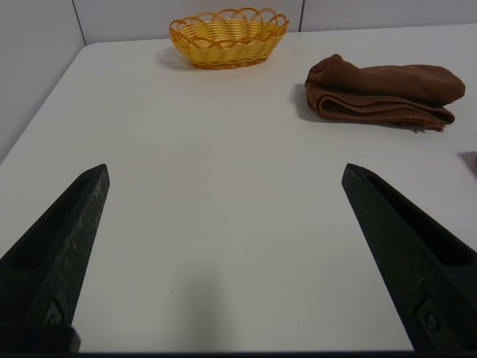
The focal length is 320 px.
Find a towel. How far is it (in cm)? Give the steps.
Pixel: (399, 95)
Endpoints: (380, 122), (387, 65)
Size in the image = sqrt((387 - 380)^2 + (122 - 65)^2) = 57 px
Actual size: about 6.6 cm
Distance = focal length * actual size / size in the image = 320 * 6.6 / 57 = 37.1 cm
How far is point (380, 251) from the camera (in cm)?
9.9
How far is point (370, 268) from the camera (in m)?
0.24
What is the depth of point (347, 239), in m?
0.26
